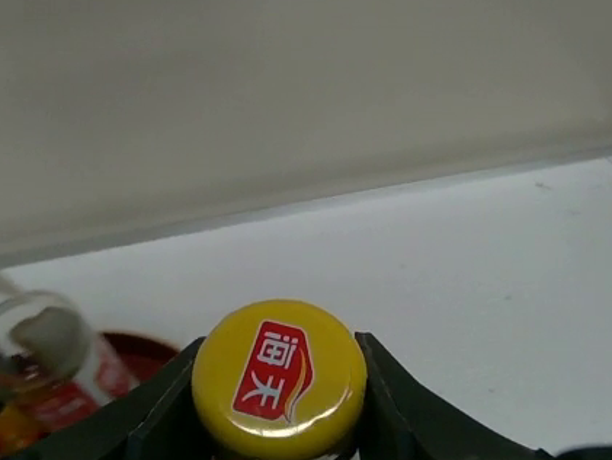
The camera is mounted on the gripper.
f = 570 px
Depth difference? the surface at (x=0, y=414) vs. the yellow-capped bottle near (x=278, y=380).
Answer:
10.1in, approximately.
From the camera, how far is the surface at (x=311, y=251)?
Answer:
It's about 21.6in away.
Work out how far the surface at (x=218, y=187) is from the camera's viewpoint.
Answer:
The surface at (x=218, y=187) sits about 23.1in away.
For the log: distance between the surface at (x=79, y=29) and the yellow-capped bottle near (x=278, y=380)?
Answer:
Just about 15.9in.
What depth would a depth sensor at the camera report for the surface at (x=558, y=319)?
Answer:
It's roughly 18.7in from the lens.
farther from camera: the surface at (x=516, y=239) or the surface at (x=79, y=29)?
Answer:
That's the surface at (x=516, y=239).
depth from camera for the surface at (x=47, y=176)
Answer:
21.4in or so.
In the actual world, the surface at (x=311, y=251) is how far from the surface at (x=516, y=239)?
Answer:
7.5in or so.
